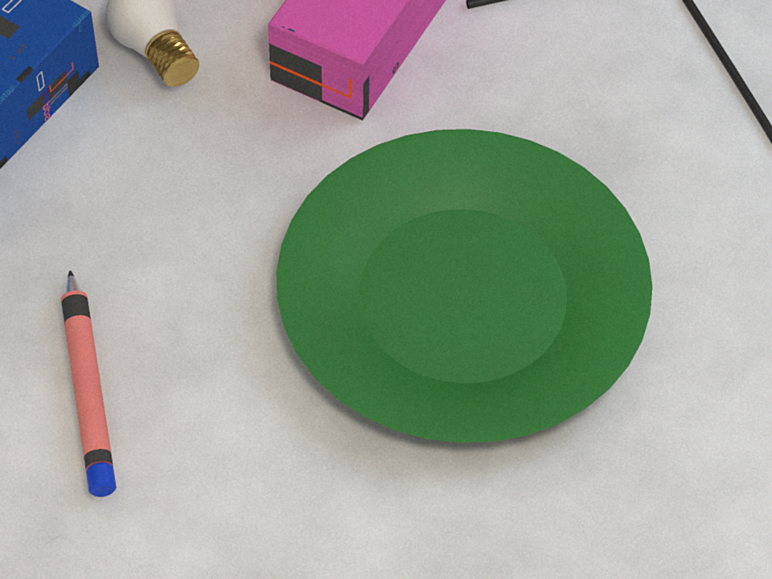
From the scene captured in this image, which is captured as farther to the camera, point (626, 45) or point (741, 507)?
point (626, 45)

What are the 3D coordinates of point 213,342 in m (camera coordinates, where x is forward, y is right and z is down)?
(0.893, -0.066, 0.020)

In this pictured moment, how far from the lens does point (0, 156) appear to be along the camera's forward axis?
0.930m

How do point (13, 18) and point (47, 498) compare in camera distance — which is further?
point (13, 18)

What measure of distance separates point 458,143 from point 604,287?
0.281ft

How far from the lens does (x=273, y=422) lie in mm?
874

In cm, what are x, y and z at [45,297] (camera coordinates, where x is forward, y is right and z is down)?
(90.3, -13.1, 0.3)

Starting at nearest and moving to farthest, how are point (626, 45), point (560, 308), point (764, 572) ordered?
point (764, 572), point (560, 308), point (626, 45)

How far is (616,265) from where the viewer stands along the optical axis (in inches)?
35.41

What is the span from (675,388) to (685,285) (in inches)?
1.84

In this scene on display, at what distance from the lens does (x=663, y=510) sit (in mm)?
855

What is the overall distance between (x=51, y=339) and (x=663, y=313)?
235mm

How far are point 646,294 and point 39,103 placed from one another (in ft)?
0.832

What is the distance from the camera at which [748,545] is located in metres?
0.848

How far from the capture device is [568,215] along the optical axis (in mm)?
914

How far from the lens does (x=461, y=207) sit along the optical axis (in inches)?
36.35

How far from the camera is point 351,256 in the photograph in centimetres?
90.6
